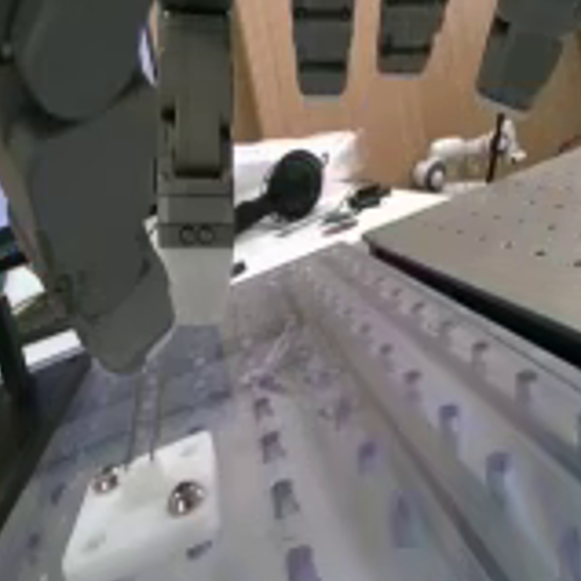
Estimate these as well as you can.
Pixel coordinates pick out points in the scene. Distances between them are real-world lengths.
**Question:** Determine the distance from pixel (27,436) to pixel (560,319). Answer in a sentence.
**Answer:** The real-world distance between pixel (27,436) and pixel (560,319) is approximately 21.1 cm.

**Question:** what's the gap in depth from pixel (338,487) to pixel (323,111)
Answer in a sentence.
**Answer:** From the camera, pixel (323,111) is more distant than pixel (338,487) by 246.3 cm.

**Question:** Which lies at the greater depth: pixel (560,319) or pixel (221,506)? Answer in a sentence.
**Answer:** Depth comparison of pixel (560,319) and pixel (221,506): the farther is pixel (560,319).

